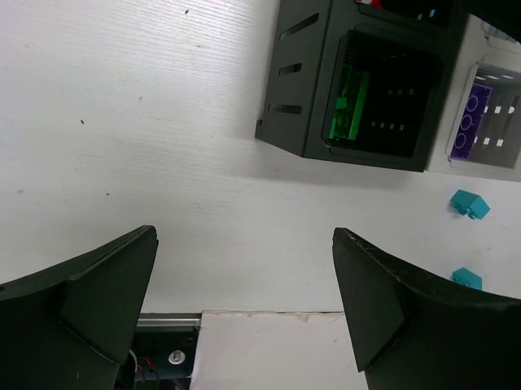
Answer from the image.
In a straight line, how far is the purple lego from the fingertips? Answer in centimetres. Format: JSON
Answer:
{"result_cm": 25.5}
